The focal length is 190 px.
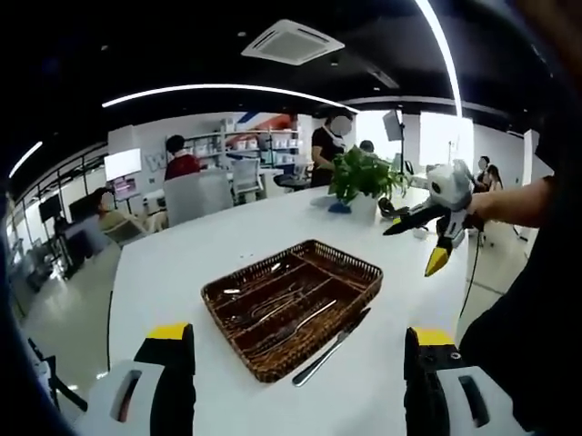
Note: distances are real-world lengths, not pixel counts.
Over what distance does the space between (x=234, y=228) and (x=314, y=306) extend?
1.837 ft

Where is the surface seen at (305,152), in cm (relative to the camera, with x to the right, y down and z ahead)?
(12.8, -280.4, 601.6)

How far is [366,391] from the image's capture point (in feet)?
0.67

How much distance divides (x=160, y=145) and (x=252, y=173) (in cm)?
349.2

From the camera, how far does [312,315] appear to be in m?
0.36

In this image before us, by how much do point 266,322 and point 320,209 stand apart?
0.78 meters

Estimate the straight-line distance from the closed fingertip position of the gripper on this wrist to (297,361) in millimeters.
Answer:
200

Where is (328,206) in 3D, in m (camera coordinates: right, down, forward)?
(0.153, -0.160, 1.053)

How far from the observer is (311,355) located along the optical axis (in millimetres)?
279

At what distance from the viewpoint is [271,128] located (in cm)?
523.6

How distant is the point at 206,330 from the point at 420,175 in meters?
3.61

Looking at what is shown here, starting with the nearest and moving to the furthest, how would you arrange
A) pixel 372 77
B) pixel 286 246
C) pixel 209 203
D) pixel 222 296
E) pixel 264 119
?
pixel 222 296
pixel 286 246
pixel 209 203
pixel 372 77
pixel 264 119

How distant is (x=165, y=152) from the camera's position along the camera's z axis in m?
3.91

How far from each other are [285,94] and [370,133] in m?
2.72

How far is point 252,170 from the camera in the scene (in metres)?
2.90

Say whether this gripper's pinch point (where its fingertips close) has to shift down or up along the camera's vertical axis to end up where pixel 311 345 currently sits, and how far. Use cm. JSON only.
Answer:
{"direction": "down", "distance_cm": 12.6}

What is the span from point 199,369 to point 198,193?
110.4 cm

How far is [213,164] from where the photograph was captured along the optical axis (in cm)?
478.3

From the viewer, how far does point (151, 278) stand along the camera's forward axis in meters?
0.46

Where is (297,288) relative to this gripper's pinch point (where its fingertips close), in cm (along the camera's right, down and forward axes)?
(-0.6, 7.5, 31.7)

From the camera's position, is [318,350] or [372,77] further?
[372,77]

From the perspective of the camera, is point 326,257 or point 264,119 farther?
point 264,119

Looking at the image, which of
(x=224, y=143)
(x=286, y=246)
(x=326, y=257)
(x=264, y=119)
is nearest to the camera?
(x=326, y=257)

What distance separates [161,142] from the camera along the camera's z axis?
3730 millimetres

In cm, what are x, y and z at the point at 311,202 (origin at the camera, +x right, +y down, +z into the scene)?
(6.2, -20.3, 115.7)

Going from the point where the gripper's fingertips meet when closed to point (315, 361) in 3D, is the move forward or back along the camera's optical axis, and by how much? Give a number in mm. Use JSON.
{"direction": "forward", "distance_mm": 145}

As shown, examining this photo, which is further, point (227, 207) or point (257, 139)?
point (257, 139)
